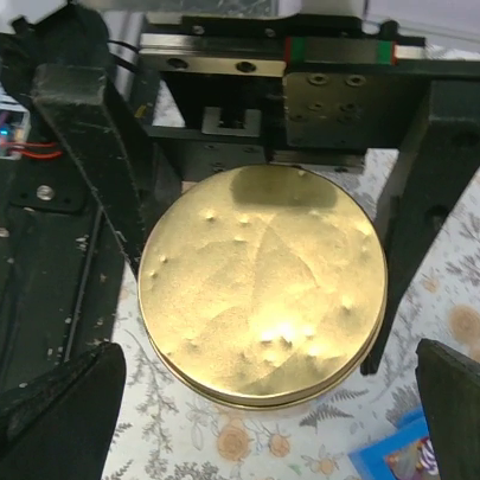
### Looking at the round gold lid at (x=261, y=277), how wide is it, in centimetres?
around 8.0 cm

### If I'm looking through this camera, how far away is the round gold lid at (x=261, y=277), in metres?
around 0.167 m

